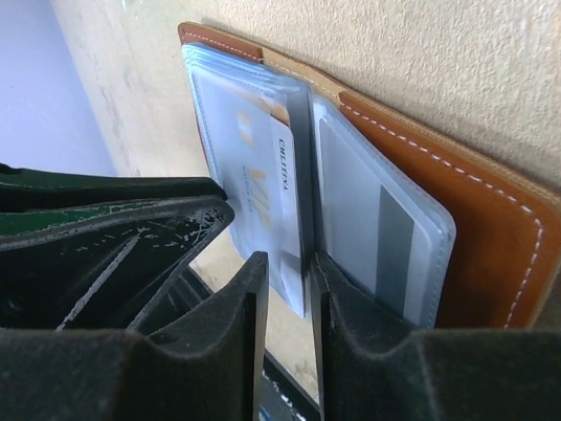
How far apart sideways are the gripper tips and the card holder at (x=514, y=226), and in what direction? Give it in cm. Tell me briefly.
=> Roughly 4.1 centimetres right.
